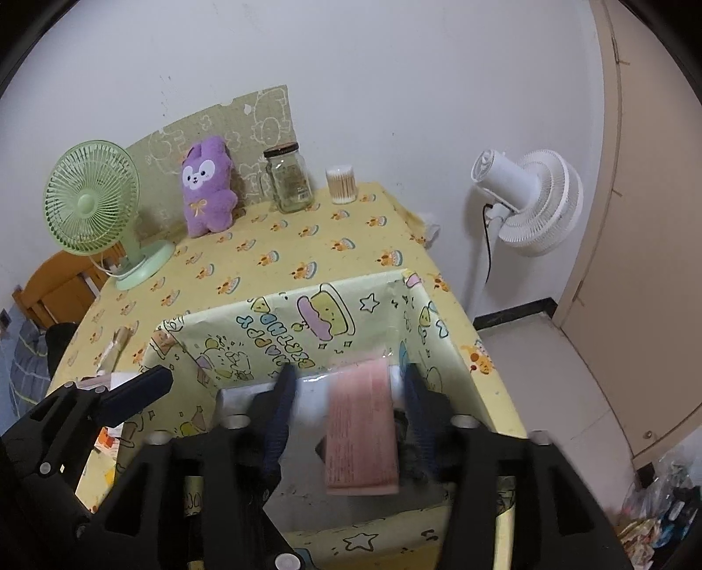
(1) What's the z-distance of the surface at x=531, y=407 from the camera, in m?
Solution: 0.818 m
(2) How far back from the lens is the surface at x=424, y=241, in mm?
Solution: 737 mm
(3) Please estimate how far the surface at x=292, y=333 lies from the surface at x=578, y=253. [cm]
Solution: 124.8 cm
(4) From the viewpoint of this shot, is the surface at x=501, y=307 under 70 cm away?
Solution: No
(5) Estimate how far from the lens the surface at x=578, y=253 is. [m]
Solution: 0.846 m
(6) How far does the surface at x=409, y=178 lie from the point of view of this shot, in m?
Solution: 0.633 m
